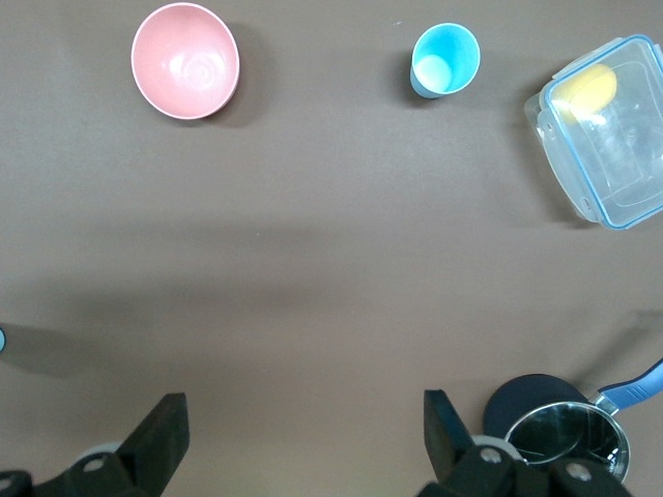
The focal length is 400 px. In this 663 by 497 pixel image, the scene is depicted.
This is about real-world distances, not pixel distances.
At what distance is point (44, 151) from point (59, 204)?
0.250ft

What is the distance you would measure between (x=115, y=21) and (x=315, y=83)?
0.28 meters

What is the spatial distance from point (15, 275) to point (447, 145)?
0.66m

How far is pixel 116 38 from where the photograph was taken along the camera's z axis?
0.53m

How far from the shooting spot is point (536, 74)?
52.1cm

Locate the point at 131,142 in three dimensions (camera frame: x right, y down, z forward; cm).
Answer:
(-28.4, -15.1, 55.8)

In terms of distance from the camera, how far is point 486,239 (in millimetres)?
563

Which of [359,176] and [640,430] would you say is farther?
[640,430]

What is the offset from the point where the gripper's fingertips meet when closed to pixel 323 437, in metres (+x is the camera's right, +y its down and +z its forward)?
(-0.005, 0.235, 0.465)

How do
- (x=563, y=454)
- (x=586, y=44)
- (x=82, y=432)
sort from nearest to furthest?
1. (x=586, y=44)
2. (x=563, y=454)
3. (x=82, y=432)

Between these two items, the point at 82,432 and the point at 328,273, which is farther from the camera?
the point at 82,432

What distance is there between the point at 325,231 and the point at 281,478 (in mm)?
411

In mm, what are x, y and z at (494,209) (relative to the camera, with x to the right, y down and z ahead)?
(223, -56, 555)

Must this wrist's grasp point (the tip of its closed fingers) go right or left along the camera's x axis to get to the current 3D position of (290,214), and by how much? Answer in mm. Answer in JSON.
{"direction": "left", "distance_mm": 51}

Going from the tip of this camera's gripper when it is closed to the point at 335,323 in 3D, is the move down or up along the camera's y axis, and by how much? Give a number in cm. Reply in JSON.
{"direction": "down", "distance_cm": 4.9}

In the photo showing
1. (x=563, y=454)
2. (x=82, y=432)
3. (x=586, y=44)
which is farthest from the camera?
(x=82, y=432)

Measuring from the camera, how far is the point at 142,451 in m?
0.11

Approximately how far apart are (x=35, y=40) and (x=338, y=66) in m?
0.41

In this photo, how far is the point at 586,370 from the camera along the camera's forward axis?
59.2 cm

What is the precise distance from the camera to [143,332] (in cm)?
60.9

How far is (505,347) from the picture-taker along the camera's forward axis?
591 millimetres

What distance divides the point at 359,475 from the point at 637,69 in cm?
67.6

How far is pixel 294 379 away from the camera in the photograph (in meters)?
0.61

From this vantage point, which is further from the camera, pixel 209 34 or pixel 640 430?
pixel 640 430

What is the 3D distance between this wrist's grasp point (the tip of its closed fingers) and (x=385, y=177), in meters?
0.43

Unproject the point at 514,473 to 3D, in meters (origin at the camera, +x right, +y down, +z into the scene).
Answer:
(0.045, 0.055, 0.098)

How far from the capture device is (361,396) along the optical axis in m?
0.61
